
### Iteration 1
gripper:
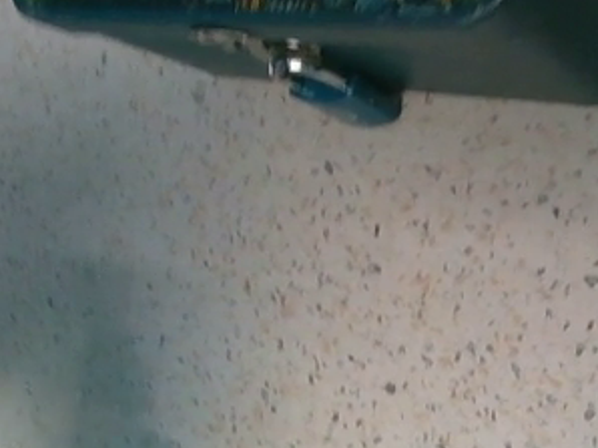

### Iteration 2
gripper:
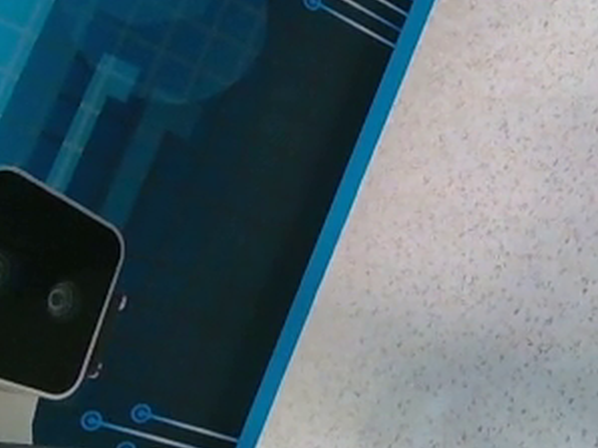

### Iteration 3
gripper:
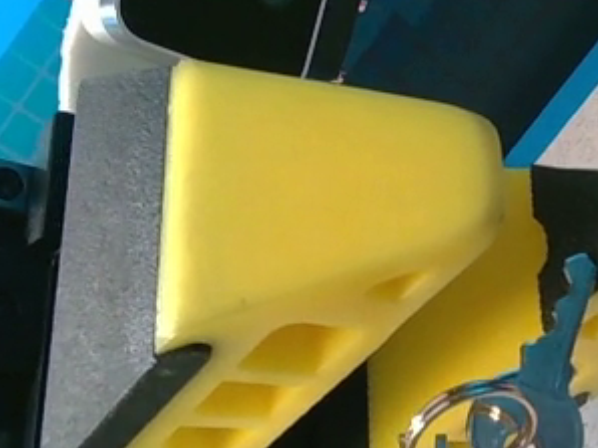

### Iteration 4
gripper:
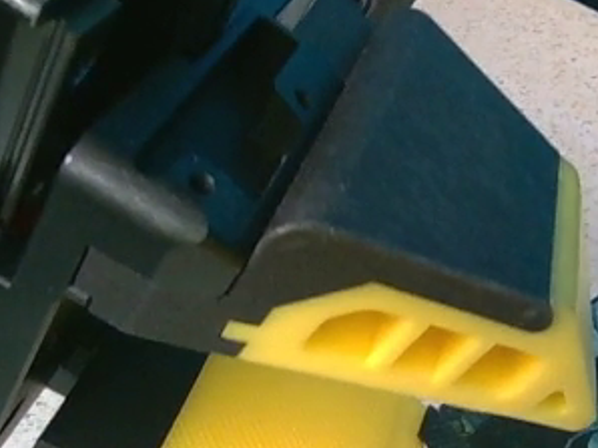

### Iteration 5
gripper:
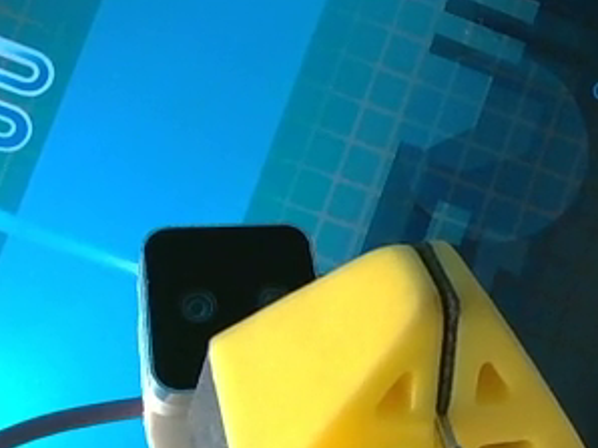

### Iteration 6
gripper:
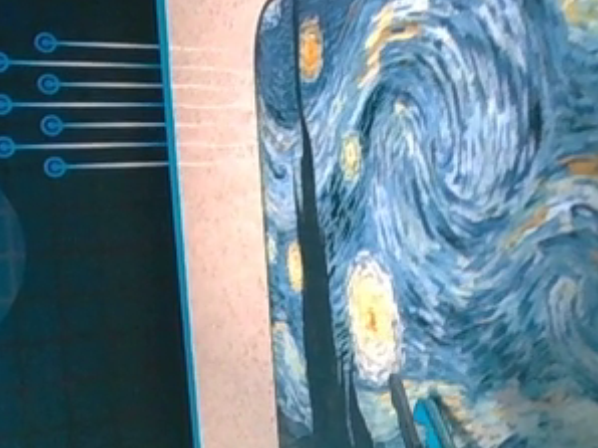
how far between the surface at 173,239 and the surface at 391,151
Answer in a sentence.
The estimated distance from the surface at 391,151 to the surface at 173,239 is 25.4 inches.

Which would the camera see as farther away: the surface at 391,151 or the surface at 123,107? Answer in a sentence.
Of the two, the surface at 391,151 and the surface at 123,107, the farther is the surface at 123,107.

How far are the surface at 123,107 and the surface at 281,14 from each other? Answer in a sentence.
The distance of the surface at 123,107 from the surface at 281,14 is about 23.9 inches.

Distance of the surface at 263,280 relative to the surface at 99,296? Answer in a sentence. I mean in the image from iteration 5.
The direct distance between the surface at 99,296 and the surface at 263,280 works out to 22.5 inches.

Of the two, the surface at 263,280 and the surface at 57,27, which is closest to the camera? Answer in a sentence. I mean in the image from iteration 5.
In the comparison between the surface at 263,280 and the surface at 57,27, the closer to the camera is the surface at 263,280.

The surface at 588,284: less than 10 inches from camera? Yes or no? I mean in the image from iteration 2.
No.

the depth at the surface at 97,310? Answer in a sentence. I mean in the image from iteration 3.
Seen from the camera, the surface at 97,310 lies at a depth of 3.8 inches.

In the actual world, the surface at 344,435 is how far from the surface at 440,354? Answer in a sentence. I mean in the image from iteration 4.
The distance separating the surface at 344,435 and the surface at 440,354 is roughly 1.7 inches.

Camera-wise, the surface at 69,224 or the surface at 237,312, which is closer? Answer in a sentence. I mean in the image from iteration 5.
Out of the surface at 69,224 and the surface at 237,312, closest to the camera is the surface at 237,312.

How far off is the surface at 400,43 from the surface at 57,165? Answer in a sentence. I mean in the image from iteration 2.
The actual distance between the surface at 57,165 and the surface at 400,43 is close to 13.8 inches.

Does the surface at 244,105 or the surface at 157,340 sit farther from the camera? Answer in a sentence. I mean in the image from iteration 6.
Depth comparison of the surface at 244,105 and the surface at 157,340: the farther is the surface at 157,340.

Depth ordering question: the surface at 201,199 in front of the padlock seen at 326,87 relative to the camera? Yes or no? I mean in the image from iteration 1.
No.

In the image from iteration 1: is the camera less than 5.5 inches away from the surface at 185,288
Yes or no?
No.

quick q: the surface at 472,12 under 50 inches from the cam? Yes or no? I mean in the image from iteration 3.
Yes.

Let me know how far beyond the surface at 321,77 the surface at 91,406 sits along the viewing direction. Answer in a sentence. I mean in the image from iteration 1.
Relative to the surface at 321,77, the surface at 91,406 is further back by 4.1 inches.

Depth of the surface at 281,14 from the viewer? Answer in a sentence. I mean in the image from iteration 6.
The range from the camera to the surface at 281,14 is 6.8 inches.

